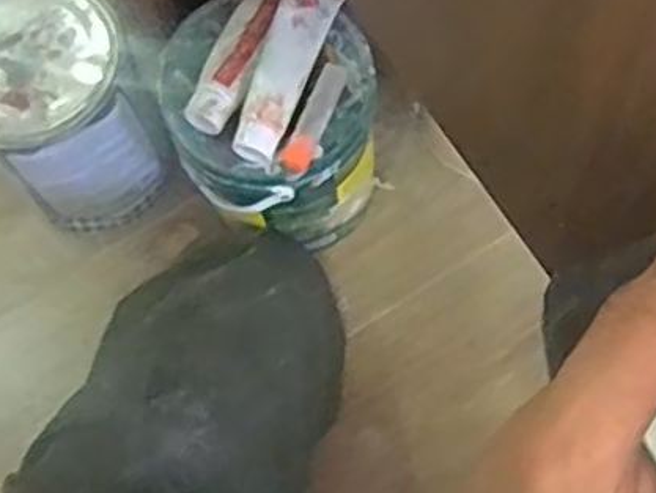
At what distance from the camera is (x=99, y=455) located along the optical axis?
2.079 ft

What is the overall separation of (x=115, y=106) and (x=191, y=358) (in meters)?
0.23

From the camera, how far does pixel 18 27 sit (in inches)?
32.33

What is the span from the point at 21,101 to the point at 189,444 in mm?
325

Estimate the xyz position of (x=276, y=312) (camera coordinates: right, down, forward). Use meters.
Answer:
(-0.040, 0.053, 0.776)

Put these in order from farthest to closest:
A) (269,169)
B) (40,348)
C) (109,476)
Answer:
(40,348), (269,169), (109,476)

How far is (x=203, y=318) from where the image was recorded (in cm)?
74.1

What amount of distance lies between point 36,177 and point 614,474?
2.329 ft

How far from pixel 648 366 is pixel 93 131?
2.216ft

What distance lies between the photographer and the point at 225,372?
28.34 inches

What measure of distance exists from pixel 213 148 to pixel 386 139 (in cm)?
24.7

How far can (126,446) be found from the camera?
639mm

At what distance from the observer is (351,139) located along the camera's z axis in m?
0.78

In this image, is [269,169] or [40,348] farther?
[40,348]

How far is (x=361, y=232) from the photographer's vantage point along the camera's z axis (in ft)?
3.16

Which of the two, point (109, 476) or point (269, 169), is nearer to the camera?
point (109, 476)

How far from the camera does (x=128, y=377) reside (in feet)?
2.27

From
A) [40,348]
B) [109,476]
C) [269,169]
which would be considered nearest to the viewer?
[109,476]

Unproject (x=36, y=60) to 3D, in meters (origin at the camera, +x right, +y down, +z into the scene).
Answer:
(-0.237, -0.150, 0.812)

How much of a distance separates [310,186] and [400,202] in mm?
196

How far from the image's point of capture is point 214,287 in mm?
768

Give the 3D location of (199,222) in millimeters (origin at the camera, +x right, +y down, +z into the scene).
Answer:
(-125, -22, 964)
